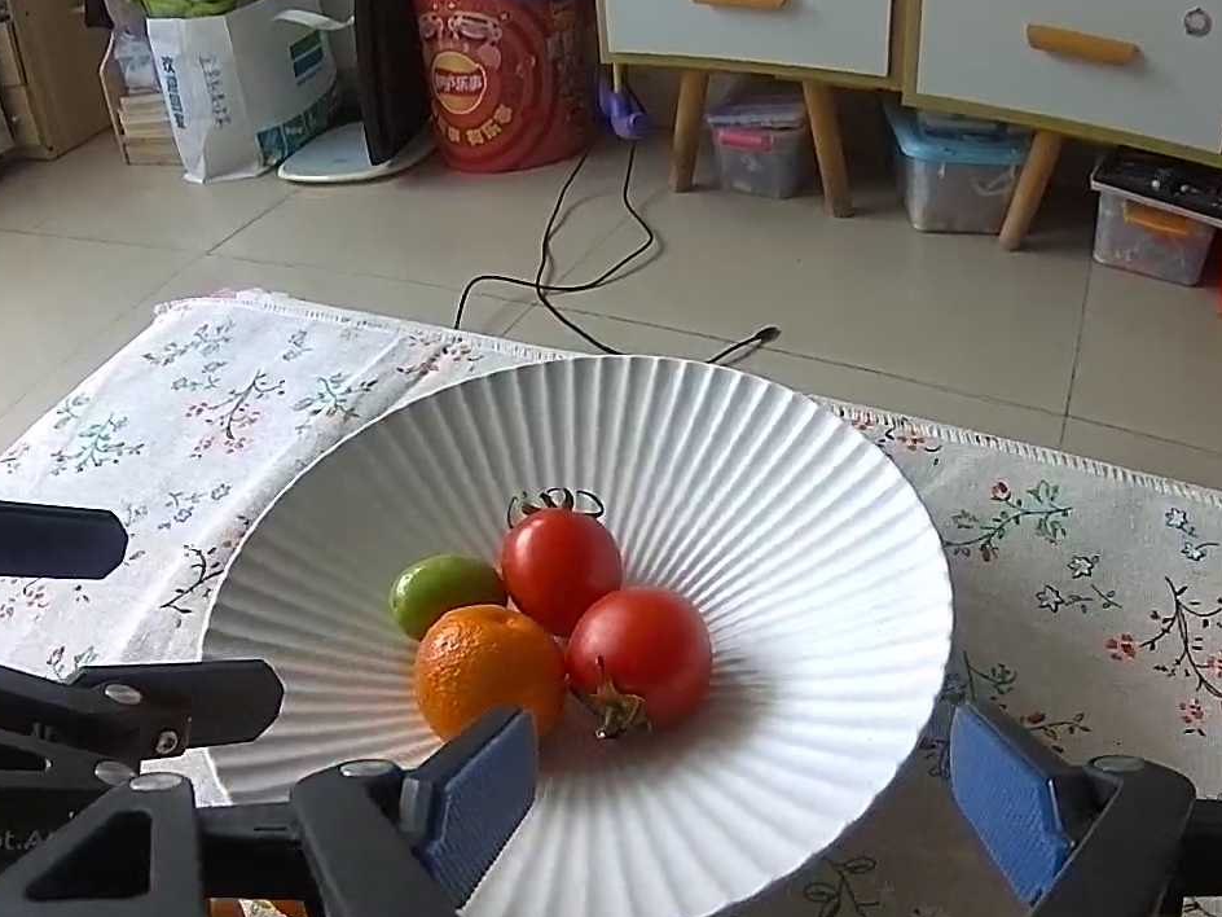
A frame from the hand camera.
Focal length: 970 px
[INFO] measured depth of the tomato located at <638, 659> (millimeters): 244
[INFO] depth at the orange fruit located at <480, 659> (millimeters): 235
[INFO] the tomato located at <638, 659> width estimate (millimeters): 38
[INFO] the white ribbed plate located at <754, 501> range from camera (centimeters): 30.3
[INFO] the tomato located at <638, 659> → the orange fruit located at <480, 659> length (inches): 1.6
